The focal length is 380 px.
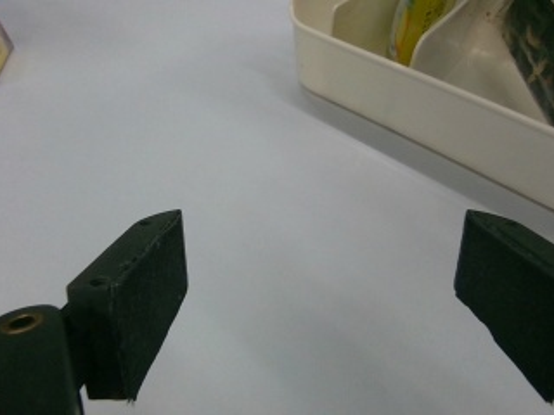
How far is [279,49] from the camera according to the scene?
29.8cm

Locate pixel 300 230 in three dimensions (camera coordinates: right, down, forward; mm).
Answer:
(12, 12, 192)

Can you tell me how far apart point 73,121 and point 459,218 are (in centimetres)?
24.2

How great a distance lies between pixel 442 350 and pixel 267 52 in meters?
0.241

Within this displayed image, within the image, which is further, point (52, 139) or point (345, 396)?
point (52, 139)

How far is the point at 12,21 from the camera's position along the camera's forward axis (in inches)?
12.99

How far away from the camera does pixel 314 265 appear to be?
7.07 inches

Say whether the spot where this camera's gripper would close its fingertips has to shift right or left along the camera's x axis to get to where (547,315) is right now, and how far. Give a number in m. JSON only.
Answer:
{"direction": "right", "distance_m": 0.038}

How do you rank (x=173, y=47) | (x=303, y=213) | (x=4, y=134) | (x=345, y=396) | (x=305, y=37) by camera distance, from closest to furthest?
(x=345, y=396)
(x=303, y=213)
(x=305, y=37)
(x=4, y=134)
(x=173, y=47)

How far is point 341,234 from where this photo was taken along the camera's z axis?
19.0cm

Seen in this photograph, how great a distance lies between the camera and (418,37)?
21.2 centimetres

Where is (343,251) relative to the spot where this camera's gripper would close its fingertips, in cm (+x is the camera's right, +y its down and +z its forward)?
(2.0, 1.5, 7.2)

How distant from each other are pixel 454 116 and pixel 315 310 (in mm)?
121

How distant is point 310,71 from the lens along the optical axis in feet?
0.785

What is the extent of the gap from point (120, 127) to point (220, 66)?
89mm

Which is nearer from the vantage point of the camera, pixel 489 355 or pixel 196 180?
pixel 489 355

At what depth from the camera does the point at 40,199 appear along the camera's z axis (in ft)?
0.680

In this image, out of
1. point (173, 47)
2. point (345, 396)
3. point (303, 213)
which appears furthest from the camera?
point (173, 47)

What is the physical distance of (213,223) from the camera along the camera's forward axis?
196 mm

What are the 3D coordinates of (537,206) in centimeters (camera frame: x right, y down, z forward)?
(14.1, 0.0, 19.8)

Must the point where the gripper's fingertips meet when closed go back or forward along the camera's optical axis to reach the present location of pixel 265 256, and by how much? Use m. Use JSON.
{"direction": "forward", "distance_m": 0.071}

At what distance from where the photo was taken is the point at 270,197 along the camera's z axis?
205mm

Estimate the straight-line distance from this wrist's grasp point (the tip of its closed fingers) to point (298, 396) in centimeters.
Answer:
7.5

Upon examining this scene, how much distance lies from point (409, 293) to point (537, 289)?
0.103 m

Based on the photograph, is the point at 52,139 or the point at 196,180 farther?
the point at 52,139

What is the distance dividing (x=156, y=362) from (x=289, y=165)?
0.123 metres

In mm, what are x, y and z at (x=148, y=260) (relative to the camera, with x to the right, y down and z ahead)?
(-26, 11, 77)
